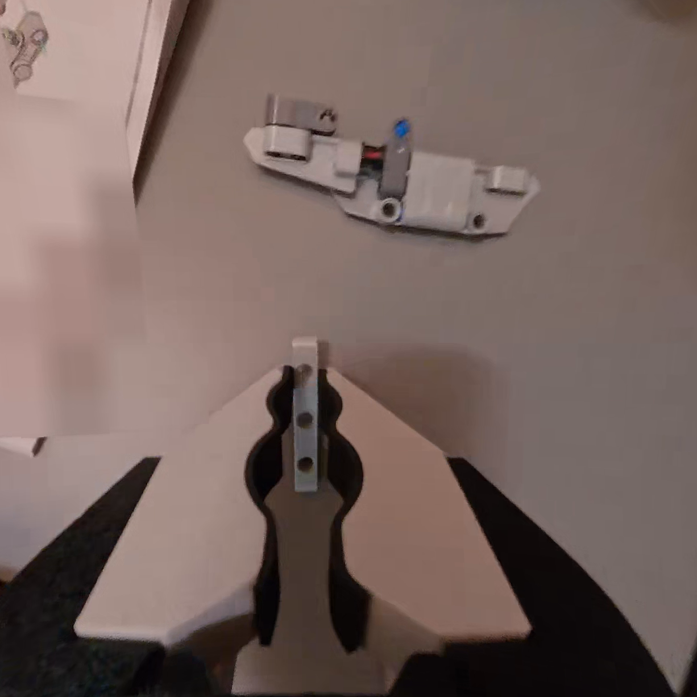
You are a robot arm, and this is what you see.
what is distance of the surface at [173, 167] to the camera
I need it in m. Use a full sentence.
In this image, the depth of the surface at [173, 167] is roughly 0.17 m.
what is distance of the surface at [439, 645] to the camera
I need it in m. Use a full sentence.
In this image, the depth of the surface at [439, 645] is roughly 0.06 m.
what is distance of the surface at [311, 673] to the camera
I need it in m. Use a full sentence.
In this image, the depth of the surface at [311, 673] is roughly 0.15 m.
